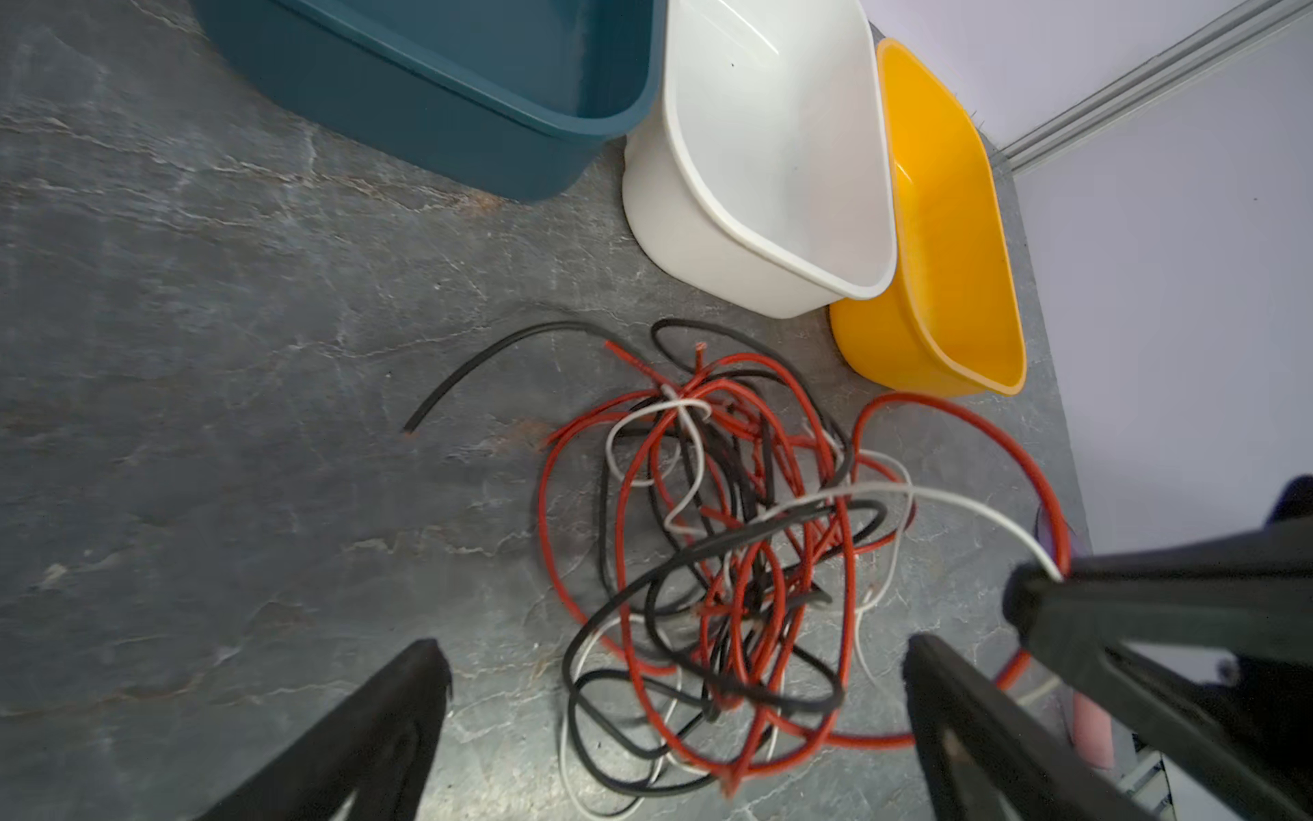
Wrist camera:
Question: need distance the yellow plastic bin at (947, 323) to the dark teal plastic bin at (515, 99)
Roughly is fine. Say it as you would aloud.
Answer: Thirty-nine centimetres.

